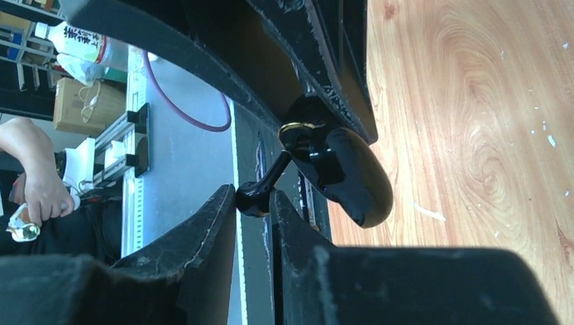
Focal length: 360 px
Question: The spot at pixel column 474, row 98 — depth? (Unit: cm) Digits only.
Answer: 31

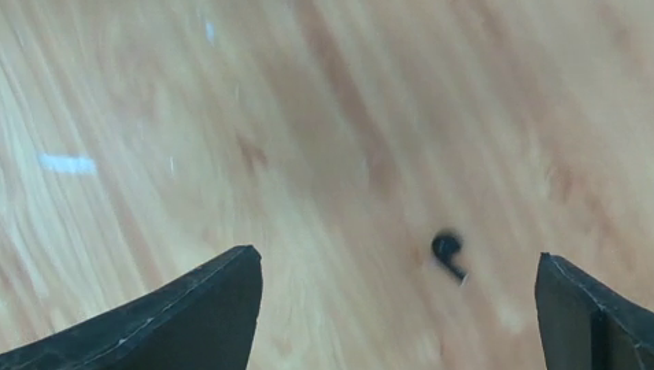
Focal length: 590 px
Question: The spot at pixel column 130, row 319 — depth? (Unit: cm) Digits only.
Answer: 11

